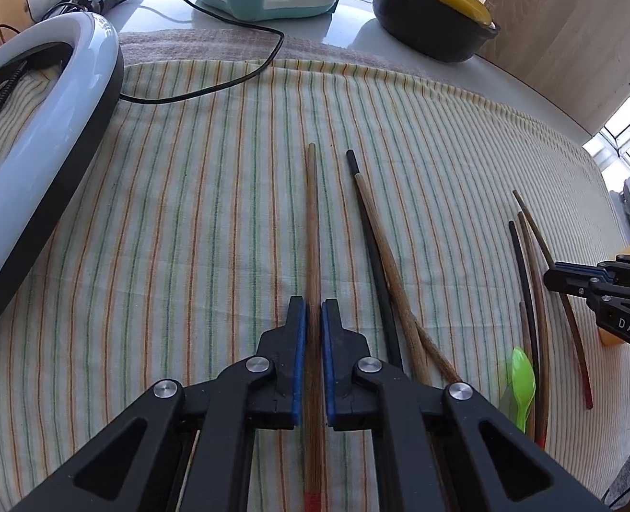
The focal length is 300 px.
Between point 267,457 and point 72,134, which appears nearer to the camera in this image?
point 72,134

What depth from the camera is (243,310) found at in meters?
0.12

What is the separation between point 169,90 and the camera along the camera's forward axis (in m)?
0.15

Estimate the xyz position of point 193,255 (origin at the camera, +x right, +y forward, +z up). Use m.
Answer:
(-0.054, 0.124, 0.000)

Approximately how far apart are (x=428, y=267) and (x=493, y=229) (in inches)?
2.93

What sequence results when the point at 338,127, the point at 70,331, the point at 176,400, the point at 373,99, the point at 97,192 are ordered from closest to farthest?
the point at 176,400 < the point at 70,331 < the point at 97,192 < the point at 338,127 < the point at 373,99

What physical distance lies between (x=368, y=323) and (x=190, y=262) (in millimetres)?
86

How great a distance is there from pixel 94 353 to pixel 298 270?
10.1cm

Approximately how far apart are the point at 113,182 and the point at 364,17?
13.68 inches

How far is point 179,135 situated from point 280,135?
0.193 ft

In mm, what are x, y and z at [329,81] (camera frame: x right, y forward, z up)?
(11, 190, 127)

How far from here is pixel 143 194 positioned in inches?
4.94

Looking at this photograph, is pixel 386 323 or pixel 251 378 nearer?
pixel 251 378

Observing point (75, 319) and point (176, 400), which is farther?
point (75, 319)

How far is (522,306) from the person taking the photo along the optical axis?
0.17m

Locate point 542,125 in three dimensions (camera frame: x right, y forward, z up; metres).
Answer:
(0.326, 0.297, 0.176)

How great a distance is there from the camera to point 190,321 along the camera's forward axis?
114mm

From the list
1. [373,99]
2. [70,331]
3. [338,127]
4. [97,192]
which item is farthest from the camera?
[373,99]

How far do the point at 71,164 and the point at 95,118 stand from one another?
24 mm

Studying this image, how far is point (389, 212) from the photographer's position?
0.530 ft

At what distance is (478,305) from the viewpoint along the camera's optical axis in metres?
0.16

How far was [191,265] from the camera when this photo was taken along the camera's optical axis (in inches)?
4.79

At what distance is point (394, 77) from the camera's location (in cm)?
21.3
